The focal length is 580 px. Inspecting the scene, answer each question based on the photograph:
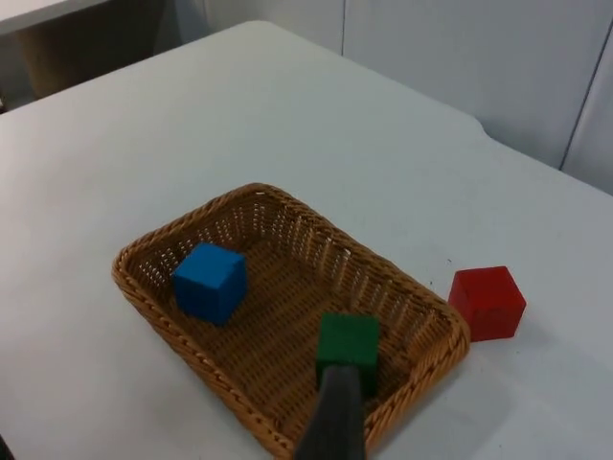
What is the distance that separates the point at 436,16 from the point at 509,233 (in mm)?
326

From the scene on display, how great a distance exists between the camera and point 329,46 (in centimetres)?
97.8

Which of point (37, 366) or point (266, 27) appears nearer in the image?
point (37, 366)

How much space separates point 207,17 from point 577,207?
85.4 cm

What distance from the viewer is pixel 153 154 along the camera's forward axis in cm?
76.4

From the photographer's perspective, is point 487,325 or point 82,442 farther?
point 487,325

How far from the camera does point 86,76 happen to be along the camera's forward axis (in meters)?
1.384

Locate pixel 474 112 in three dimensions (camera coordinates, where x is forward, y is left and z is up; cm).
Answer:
(82.0, -23.6, 18.8)

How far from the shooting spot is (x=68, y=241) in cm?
64.6

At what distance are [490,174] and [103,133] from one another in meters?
0.514

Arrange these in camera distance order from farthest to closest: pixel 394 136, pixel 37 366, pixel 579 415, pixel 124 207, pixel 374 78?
pixel 374 78 → pixel 394 136 → pixel 124 207 → pixel 37 366 → pixel 579 415

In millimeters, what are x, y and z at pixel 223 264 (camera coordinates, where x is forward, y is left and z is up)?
(534, 75, -17)

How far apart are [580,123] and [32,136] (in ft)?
2.307

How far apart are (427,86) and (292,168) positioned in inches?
10.40

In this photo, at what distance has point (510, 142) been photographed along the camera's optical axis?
2.629 feet

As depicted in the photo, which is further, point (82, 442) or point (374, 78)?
point (374, 78)

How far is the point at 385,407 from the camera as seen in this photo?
429 mm

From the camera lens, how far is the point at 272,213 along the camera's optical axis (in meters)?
0.612

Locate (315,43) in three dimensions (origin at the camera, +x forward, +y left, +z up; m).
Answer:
(1.002, -0.018, 0.347)

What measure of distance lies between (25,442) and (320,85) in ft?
2.089

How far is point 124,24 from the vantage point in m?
1.367

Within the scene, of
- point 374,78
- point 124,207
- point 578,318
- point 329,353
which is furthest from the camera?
point 374,78

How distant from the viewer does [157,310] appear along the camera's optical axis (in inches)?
19.46
